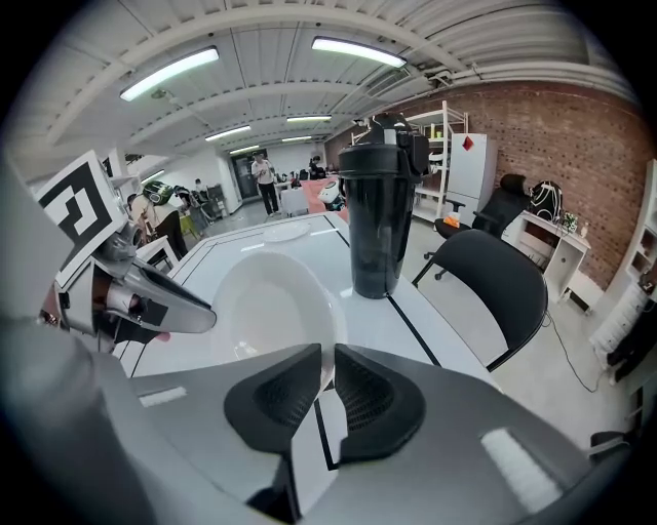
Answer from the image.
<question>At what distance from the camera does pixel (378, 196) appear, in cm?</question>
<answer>13.3</answer>
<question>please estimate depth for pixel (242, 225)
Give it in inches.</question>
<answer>144.3</answer>
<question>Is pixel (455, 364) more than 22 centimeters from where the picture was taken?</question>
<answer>Nope</answer>
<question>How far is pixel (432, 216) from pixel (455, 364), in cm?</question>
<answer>300.8</answer>
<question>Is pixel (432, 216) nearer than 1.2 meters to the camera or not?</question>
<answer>Nope</answer>
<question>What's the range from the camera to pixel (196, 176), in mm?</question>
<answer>4067</answer>
